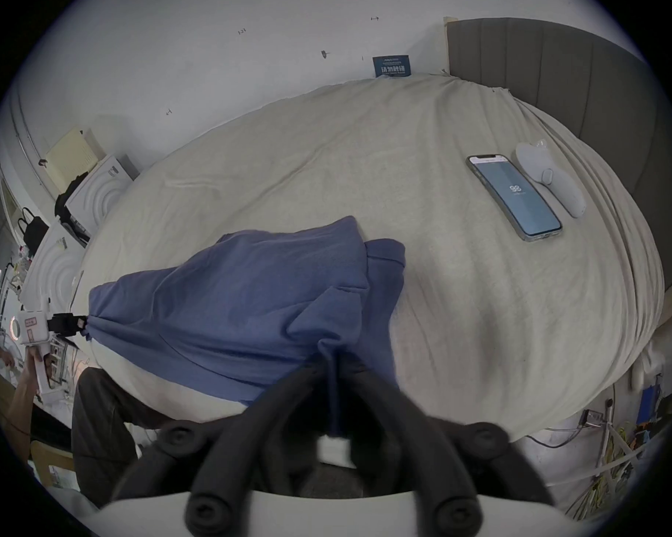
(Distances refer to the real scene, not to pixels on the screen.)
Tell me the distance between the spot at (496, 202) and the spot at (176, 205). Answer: approx. 545 mm
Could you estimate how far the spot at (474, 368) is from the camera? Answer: approx. 119 mm
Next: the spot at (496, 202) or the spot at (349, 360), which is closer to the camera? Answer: the spot at (349, 360)
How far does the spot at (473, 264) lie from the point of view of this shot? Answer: approx. 157 mm
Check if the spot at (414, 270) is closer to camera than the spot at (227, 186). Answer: yes
